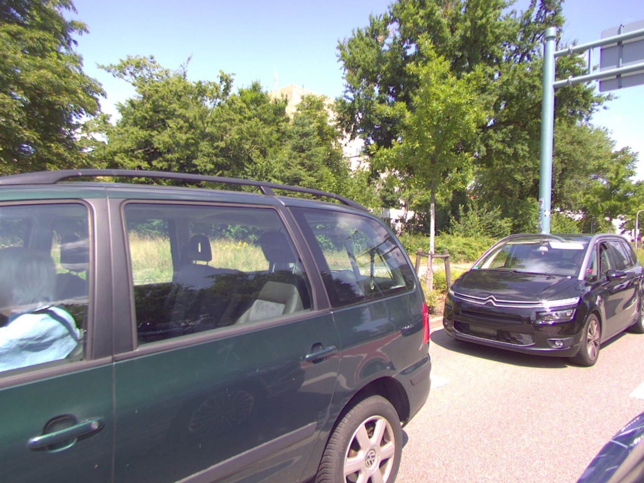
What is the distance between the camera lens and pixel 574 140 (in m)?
35.5

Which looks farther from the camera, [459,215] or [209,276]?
[459,215]

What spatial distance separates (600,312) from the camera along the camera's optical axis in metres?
5.49

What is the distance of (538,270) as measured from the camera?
226 inches

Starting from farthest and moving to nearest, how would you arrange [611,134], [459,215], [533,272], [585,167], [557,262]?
[611,134], [585,167], [459,215], [557,262], [533,272]

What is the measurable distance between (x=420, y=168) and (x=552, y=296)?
4523 millimetres

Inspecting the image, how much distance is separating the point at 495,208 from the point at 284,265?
79.1 ft

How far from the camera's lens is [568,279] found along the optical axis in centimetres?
542

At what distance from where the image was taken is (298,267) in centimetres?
379

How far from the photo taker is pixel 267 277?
140 inches

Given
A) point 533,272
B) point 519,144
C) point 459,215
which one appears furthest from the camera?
point 459,215

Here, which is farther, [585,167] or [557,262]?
[585,167]

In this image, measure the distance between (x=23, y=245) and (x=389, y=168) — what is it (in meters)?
8.19

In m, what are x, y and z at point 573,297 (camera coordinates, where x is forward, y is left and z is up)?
(5.09, -2.96, -0.63)

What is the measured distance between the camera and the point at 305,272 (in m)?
3.71

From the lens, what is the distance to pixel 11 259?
4.48 ft

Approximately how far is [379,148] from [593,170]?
3649 centimetres

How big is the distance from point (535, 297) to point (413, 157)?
4.39 metres

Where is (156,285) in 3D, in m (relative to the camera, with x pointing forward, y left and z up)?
(3.02, 1.26, -0.32)

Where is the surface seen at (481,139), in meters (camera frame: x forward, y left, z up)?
(24.30, -9.08, 5.65)

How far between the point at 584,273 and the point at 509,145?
20.6m

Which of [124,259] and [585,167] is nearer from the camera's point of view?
[124,259]

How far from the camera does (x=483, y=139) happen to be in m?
24.3
